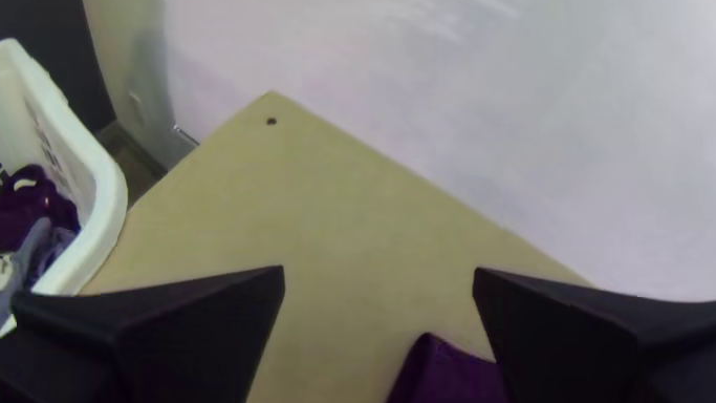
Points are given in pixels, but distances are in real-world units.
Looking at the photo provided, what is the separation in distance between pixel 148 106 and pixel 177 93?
247 mm

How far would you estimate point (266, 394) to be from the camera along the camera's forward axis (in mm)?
153

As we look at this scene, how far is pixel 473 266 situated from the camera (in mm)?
213

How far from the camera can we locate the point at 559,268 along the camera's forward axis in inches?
8.75

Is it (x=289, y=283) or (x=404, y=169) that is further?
(x=404, y=169)

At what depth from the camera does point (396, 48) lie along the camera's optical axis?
32.8cm

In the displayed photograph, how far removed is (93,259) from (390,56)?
309mm

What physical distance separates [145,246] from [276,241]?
3.07 inches

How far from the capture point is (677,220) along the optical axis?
259 millimetres

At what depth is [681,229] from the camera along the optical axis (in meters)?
0.260

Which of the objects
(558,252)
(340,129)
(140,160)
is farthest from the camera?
(140,160)

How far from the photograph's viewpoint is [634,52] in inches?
7.95

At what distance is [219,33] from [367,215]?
1.294 feet

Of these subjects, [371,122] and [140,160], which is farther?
[140,160]

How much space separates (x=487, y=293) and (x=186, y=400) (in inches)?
3.27

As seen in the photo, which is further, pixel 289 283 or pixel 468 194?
pixel 468 194

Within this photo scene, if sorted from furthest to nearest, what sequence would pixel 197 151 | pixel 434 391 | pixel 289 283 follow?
pixel 197 151
pixel 289 283
pixel 434 391

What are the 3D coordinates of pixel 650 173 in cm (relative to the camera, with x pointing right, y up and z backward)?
(27.0, 2.2, -25.4)

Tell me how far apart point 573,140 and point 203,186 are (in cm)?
30.4

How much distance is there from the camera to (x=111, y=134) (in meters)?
1.125

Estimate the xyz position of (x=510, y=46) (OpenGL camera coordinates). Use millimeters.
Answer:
(127, 130, -265)

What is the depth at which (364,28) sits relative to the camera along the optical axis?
1.086ft

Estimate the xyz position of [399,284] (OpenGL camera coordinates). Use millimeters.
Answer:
(23, -47, -198)
